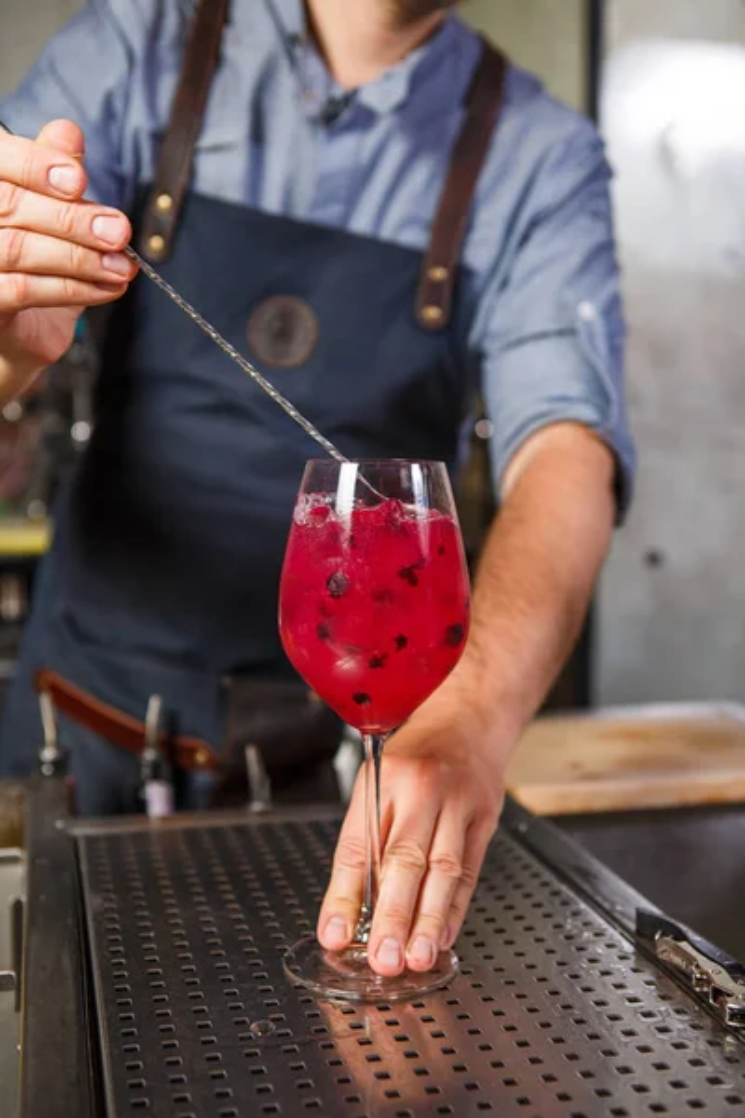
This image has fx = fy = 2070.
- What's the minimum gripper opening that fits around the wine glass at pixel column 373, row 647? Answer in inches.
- 3 inches
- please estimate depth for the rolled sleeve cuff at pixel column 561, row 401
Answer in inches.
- 49 inches
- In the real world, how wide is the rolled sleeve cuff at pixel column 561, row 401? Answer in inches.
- 4 inches
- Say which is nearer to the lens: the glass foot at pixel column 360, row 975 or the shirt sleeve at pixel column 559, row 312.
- The glass foot
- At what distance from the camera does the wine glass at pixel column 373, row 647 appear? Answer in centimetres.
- 92 centimetres
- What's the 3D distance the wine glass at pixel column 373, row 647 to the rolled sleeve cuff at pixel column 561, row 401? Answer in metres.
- 0.38 metres
